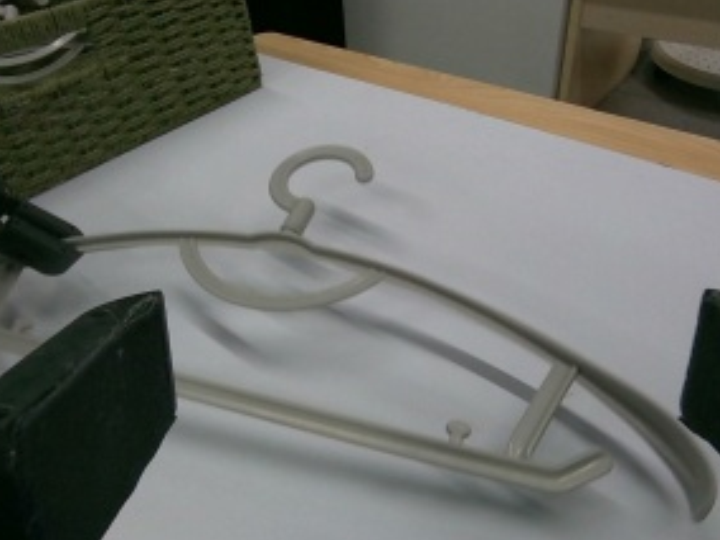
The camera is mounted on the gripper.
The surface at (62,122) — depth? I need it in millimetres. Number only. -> 435
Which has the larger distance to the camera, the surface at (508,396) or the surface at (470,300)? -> surface at (470,300)
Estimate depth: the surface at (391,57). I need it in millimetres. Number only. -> 1723
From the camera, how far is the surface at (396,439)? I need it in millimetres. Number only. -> 244
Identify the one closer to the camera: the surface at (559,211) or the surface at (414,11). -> surface at (559,211)
